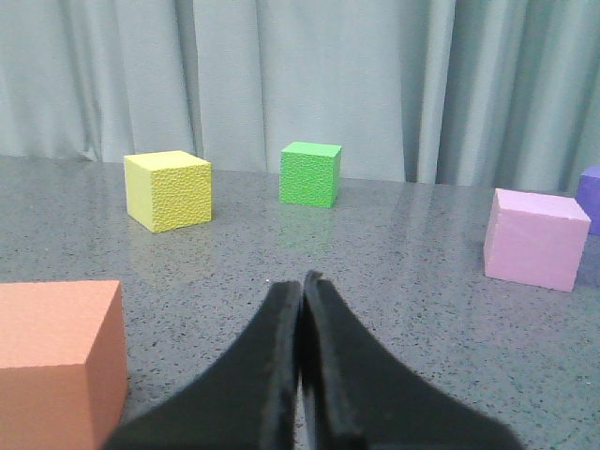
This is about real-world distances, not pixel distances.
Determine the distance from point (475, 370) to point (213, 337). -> About 15.2cm.
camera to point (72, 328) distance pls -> About 17.6cm.
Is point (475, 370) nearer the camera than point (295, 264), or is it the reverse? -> Point (475, 370).
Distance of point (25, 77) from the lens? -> About 63.4cm.
